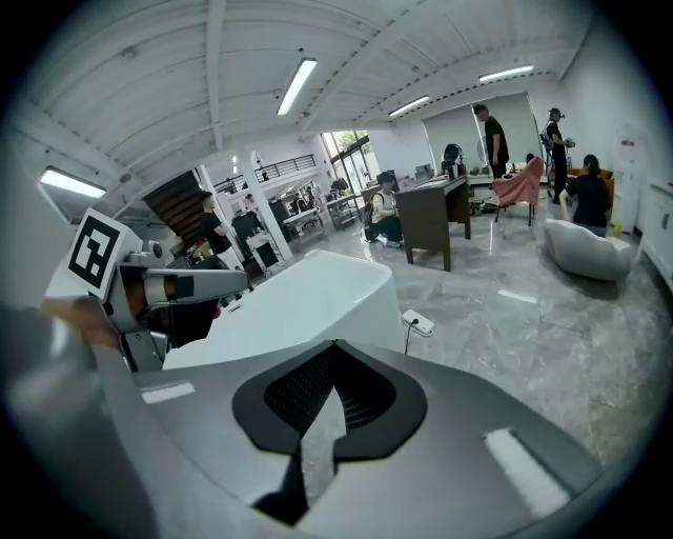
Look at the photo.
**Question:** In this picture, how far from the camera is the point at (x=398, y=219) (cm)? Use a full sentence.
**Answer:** The point at (x=398, y=219) is at a depth of 188.5 cm.

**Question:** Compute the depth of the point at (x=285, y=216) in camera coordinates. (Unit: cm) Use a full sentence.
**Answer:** The depth of the point at (x=285, y=216) is 353.0 cm.

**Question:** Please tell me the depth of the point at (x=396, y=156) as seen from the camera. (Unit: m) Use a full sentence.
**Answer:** The point at (x=396, y=156) appears at a camera distance of 4.796 m.

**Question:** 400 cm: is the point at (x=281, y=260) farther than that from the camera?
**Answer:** no

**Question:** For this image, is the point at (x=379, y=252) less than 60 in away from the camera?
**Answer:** no

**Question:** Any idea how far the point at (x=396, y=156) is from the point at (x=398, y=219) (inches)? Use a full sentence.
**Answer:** From the point at (x=396, y=156) to the point at (x=398, y=219) it is 179.1 in.

